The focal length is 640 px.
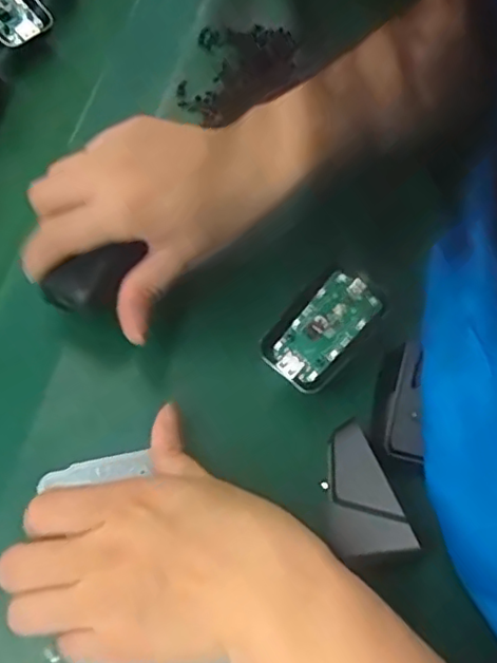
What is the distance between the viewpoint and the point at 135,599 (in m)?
0.25

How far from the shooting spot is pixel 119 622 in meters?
0.25

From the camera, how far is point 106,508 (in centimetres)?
26.7

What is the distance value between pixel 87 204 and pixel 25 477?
0.459ft

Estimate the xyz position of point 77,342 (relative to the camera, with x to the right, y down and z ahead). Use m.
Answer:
(-0.098, 0.006, 0.368)

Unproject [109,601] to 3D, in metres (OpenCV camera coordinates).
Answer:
(-0.054, 0.104, 0.253)

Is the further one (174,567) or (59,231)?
(59,231)

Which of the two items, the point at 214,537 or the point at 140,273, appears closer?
the point at 214,537

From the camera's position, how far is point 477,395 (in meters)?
0.25

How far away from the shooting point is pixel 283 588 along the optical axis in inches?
9.67

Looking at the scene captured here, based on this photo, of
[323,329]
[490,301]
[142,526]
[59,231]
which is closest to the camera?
[490,301]

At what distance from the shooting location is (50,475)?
32.6cm

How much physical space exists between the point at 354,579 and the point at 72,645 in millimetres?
113

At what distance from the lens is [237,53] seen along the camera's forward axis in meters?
0.47

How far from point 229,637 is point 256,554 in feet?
0.10

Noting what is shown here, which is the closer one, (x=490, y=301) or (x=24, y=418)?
(x=490, y=301)

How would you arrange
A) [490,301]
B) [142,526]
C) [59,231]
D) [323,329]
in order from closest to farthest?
[490,301] → [142,526] → [59,231] → [323,329]

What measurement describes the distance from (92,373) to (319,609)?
0.586 ft

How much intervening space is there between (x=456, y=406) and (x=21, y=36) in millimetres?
407

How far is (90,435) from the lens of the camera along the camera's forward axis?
0.34 meters

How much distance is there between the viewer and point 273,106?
33.8cm

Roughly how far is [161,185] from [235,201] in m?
0.04

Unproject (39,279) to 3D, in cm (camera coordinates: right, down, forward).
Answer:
(-10.9, -2.8, 33.6)
